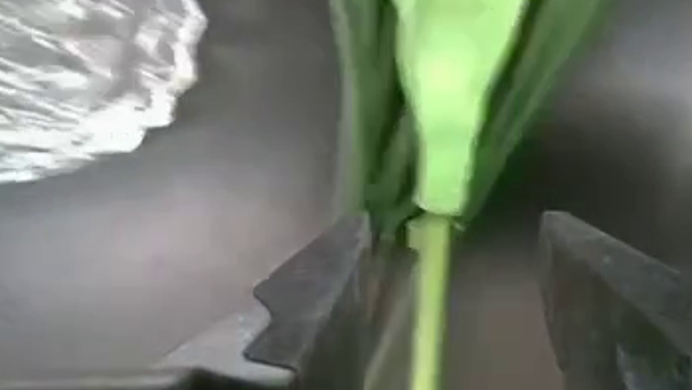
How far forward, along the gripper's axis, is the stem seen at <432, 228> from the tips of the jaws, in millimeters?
23 millimeters
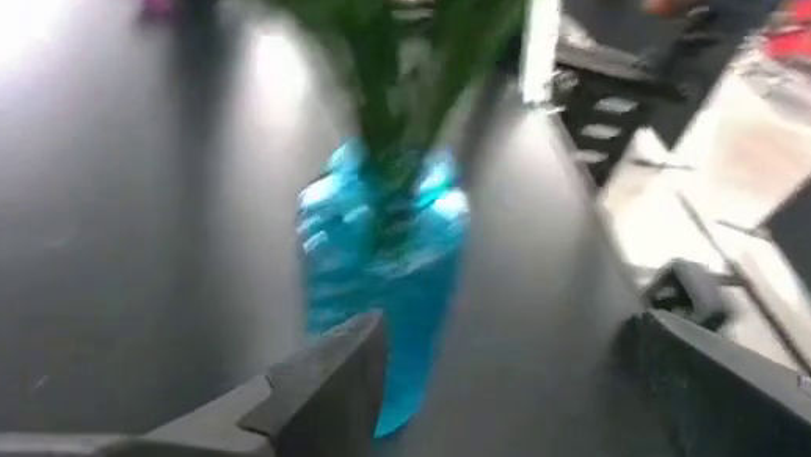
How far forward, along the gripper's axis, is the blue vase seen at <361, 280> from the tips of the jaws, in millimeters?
47 millimeters
